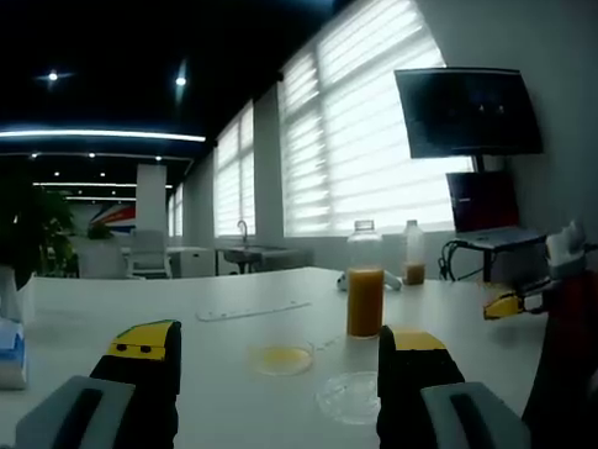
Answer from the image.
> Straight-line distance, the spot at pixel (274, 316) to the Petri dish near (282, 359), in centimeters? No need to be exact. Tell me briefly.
From the spot at pixel (274, 316) to the Petri dish near (282, 359) it is 22 centimeters.
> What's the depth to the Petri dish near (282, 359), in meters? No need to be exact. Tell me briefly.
The Petri dish near (282, 359) is at a depth of 0.39 meters.
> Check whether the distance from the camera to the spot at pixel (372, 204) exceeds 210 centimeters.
No
